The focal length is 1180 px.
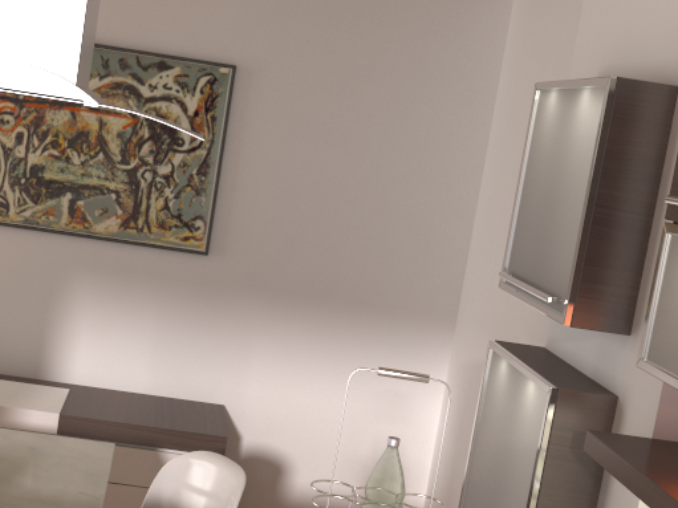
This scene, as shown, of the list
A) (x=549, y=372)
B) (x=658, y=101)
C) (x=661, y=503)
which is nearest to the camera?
(x=661, y=503)

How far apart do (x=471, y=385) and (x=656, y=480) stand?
2436mm

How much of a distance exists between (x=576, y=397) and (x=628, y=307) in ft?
0.82

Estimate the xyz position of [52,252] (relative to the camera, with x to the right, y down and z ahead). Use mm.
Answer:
(-1203, -6, 4865)

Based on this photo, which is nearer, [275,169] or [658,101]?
[658,101]

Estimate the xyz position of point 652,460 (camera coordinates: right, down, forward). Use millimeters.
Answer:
(639, 425, 2470)

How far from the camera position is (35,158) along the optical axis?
189 inches

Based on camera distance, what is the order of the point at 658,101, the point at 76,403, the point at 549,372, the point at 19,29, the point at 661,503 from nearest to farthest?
1. the point at 19,29
2. the point at 661,503
3. the point at 658,101
4. the point at 549,372
5. the point at 76,403

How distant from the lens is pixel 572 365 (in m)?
3.24

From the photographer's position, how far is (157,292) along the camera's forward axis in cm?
495

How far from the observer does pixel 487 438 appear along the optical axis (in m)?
3.36

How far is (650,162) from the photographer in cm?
284

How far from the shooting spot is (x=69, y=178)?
4.82 metres

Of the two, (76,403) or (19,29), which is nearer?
(19,29)

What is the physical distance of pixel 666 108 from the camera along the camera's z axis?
2.83 meters

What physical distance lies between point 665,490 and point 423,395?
9.55ft

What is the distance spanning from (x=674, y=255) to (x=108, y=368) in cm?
312

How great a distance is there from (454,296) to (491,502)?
1942 mm

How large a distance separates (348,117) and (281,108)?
0.28 m

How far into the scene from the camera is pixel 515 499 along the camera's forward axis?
3.04m

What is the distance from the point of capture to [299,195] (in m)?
4.97

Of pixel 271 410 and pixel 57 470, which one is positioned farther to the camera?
pixel 271 410

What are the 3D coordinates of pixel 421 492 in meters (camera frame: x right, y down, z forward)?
(0.36, 1.05, 5.20)
